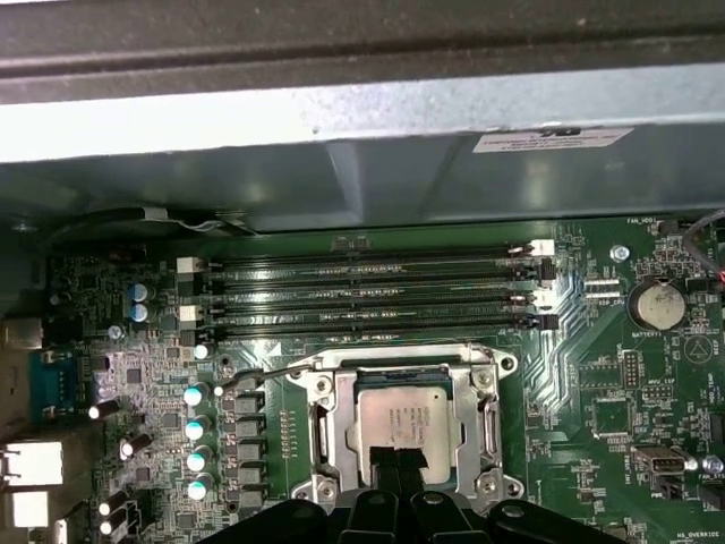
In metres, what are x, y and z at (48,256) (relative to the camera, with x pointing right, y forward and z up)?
(-0.146, 0.206, 0.010)

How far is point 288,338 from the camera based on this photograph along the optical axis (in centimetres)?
20.2

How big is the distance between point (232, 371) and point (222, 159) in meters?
0.117

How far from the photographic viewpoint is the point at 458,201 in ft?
0.514

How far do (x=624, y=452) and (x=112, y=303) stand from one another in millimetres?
241

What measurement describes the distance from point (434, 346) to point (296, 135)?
0.158 m

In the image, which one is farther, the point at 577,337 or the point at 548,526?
the point at 577,337

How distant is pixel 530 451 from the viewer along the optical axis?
0.198 meters

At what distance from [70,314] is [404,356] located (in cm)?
15.4

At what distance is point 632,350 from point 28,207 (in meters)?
0.237

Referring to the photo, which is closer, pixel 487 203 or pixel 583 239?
pixel 487 203

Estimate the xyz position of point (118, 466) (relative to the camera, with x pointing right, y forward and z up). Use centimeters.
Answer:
(-11.2, 20.4, -8.7)

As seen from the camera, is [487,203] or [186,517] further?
[186,517]

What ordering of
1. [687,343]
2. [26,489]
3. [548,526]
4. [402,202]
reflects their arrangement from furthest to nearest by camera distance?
1. [687,343]
2. [26,489]
3. [402,202]
4. [548,526]

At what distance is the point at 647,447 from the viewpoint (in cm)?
19.6

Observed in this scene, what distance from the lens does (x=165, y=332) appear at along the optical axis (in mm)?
204

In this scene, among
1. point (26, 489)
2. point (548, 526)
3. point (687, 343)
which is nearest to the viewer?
point (548, 526)

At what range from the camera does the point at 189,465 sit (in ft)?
0.639

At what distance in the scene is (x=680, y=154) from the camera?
0.358 feet

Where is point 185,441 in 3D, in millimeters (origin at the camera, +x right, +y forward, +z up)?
(-81, 203, -74)

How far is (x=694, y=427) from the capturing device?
196 millimetres

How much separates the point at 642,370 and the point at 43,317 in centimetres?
25.8

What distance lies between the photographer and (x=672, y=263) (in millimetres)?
198
